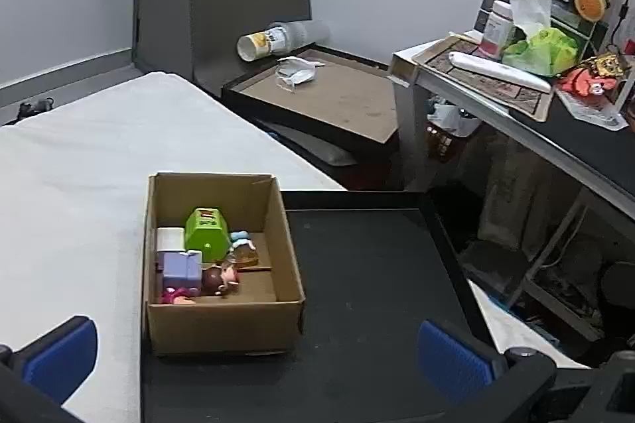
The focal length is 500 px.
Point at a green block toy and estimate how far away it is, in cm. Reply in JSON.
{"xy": [207, 229], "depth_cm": 55.7}
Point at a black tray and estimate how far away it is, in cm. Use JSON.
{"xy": [371, 292], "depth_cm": 59.4}
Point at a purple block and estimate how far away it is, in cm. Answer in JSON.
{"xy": [180, 268], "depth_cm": 52.7}
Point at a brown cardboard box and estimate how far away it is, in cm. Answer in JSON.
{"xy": [222, 328], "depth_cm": 45.8}
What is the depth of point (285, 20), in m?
1.17
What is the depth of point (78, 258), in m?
0.58
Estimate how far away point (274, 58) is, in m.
1.11
